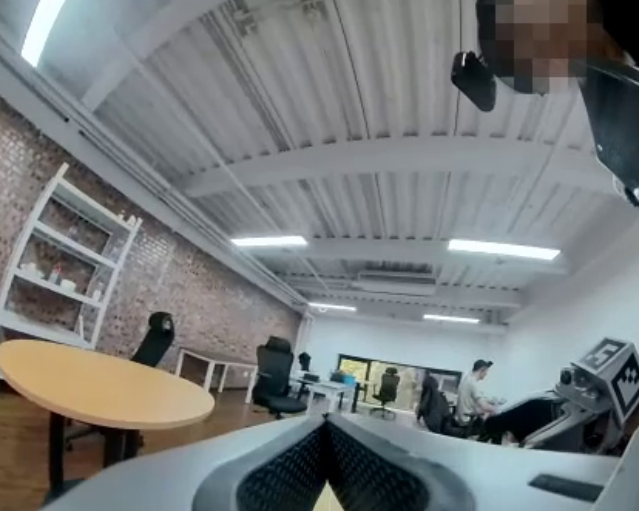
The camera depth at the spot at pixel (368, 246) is 12 feet.
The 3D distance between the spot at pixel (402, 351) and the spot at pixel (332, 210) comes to 12 feet.
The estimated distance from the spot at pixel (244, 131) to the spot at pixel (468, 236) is 10 feet.
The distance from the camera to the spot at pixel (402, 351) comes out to 16 feet.
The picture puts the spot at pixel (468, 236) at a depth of 9 feet.
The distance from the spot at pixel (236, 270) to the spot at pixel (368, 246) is 9 feet.
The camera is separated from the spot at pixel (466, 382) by 7 feet.
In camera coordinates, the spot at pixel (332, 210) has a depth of 10 feet.
